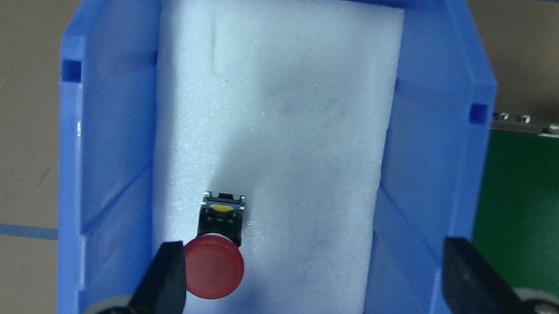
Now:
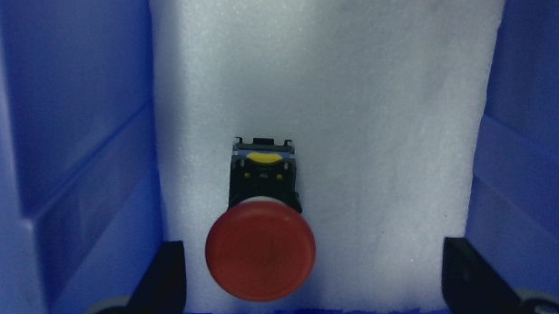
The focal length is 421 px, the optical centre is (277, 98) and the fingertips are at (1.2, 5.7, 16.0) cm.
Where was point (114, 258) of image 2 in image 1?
[120, 267]
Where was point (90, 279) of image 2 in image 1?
[106, 278]
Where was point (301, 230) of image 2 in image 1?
[235, 256]
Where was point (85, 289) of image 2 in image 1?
[103, 283]
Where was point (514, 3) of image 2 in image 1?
[395, 114]
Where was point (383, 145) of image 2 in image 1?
[309, 204]
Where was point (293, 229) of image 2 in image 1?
[230, 255]
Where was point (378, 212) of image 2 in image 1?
[305, 252]
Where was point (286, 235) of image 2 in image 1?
[226, 258]
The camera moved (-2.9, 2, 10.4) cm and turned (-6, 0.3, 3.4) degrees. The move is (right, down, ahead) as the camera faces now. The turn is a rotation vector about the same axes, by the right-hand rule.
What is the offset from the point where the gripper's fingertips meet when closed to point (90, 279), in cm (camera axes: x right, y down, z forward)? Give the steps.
Match in image 1: (106, 278)
Lens distortion: small
Without the rotation = (106, 278) rotated by (6, -0.3, -3.4) degrees = (119, 238)
Parallax in y = 238 - 279 = -41 px
Pixels from centre = 238 - 98 = 140 px
Depth = (focal length * move down - pixels from centre * move ahead) / parallax = (421 * 2 - 140 * 10.4) / (-41) = (842 - 1456) / (-41) = -614 / (-41) = 15.0 cm
Right of the camera = (x - centre x) * depth / focal length = (90 - 277) * 15.0 / 421 = -6.7 cm
Down from the camera = (y - centre y) * depth / focal length = (279 - 98) * 15.0 / 421 = 6.4 cm
From the fingertips = (right, down, depth) - fingertips = (-6.7, 6.4, 15.0) - (1.2, 5.7, 16.0) = (-7.9, 0.7, -1.0) cm
Is that point where the fingertips would close? no
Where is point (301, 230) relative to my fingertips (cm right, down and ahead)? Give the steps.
Match in image 1: (235, 256)
Lens distortion: small
Without the rotation = (235, 256) rotated by (6, -0.3, -3.4) degrees = (242, 210)
Parallax in x = 242 - 301 = -59 px
Pixels from centre = 242 - 277 = -35 px
Depth = (focal length * move right - pixels from centre * move ahead) / parallax = (421 * (-2.9) - (-35) * 10.4) / (-59) = (-1220.9 - (-364)) / (-59) = -856.9 / (-59) = 14.5 cm
Right of the camera = (x - centre x) * depth / focal length = (301 - 277) * 14.5 / 421 = 0.8 cm
Down from the camera = (y - centre y) * depth / focal length = (230 - 98) * 14.5 / 421 = 4.5 cm
From the fingertips = (right, down, depth) - fingertips = (0.8, 4.5, 14.5) - (1.2, 5.7, 16.0) = (-0.4, -1.2, -1.5) cm
Is that point where the fingertips would close? maybe
